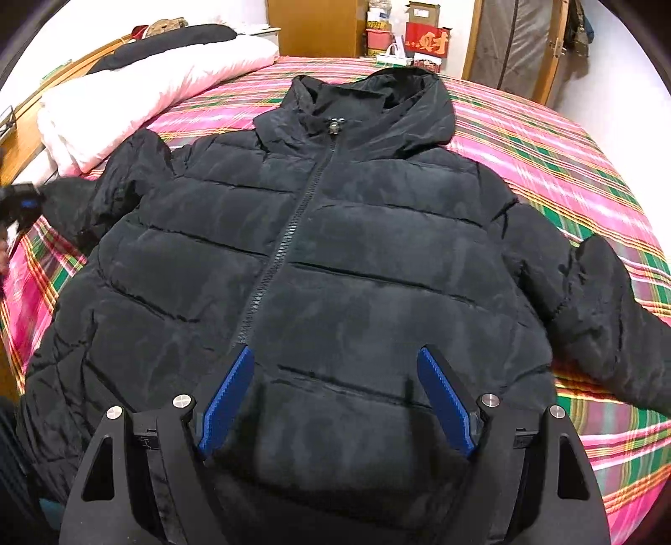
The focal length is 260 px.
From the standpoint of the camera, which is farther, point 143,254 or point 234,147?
point 234,147

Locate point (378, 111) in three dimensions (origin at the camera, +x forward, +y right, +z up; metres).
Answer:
(0.283, 0.060, 0.225)

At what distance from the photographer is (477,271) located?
182 millimetres

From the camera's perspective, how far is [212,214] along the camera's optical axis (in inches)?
8.83

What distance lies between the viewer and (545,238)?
7.50 inches

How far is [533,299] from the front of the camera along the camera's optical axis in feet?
0.548

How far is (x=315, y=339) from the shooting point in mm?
161

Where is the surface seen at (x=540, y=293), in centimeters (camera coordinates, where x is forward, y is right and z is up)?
(16.0, 17.0, -0.9)

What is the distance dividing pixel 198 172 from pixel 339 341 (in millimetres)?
256

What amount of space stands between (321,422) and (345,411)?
0.015 m

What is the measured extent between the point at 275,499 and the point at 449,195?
281 mm

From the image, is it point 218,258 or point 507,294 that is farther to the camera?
point 218,258

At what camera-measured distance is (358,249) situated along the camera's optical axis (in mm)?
200

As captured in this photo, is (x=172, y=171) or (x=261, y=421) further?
(x=172, y=171)

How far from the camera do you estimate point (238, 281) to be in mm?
188

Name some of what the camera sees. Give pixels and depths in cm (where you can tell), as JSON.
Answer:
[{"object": "wooden door", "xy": [516, 46]}, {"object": "black hooded puffer jacket", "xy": [335, 260], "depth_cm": 19.6}, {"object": "pink plaid bed", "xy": [545, 151]}]

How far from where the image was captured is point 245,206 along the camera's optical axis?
22.9cm

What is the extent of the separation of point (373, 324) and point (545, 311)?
148 mm
